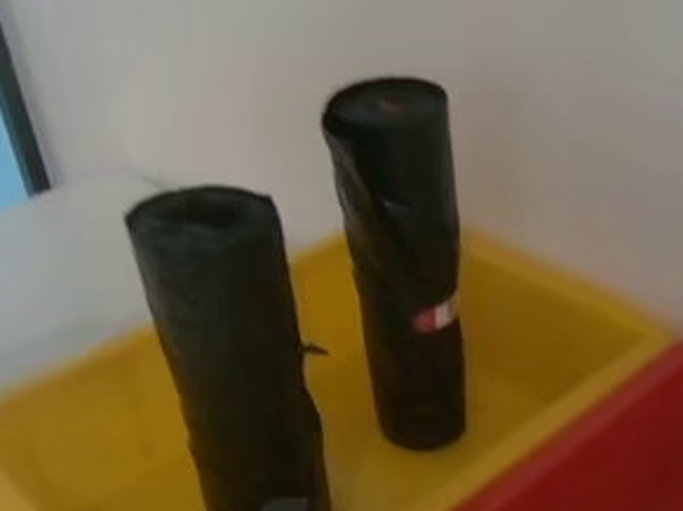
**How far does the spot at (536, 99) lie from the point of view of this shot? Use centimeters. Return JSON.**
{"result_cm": 40.0}

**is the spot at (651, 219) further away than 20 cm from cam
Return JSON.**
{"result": true}

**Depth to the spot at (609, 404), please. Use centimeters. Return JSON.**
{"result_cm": 32.8}

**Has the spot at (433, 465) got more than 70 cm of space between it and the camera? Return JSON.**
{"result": false}

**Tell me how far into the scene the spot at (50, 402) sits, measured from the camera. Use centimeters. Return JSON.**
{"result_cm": 38.7}

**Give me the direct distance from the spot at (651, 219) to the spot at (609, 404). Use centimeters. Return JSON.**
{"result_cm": 9.1}

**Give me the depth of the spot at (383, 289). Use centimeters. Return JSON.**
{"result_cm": 37.3}

